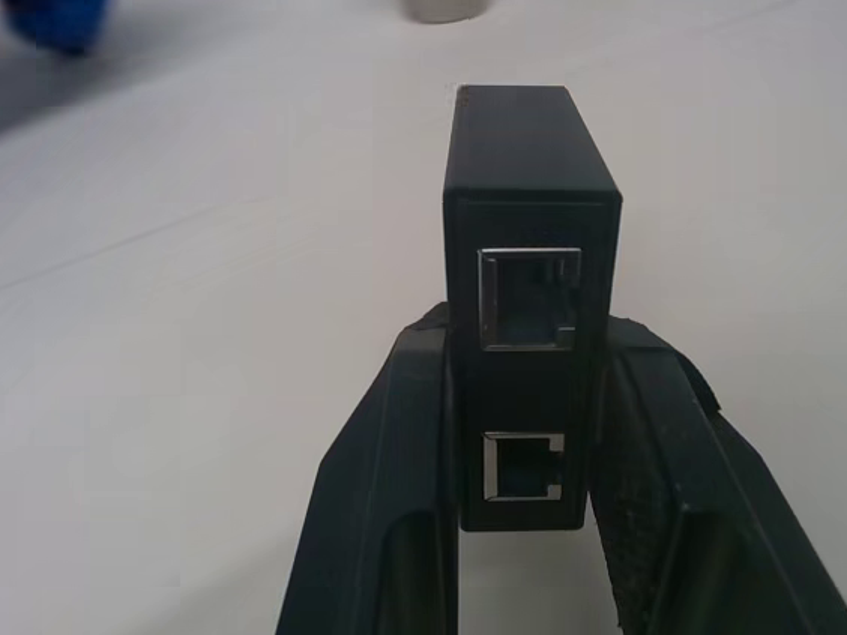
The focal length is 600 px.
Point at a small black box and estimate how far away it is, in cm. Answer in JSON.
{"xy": [533, 200], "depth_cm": 6.8}
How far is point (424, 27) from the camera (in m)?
0.299
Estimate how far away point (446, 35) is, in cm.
28.9
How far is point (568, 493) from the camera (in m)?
0.084
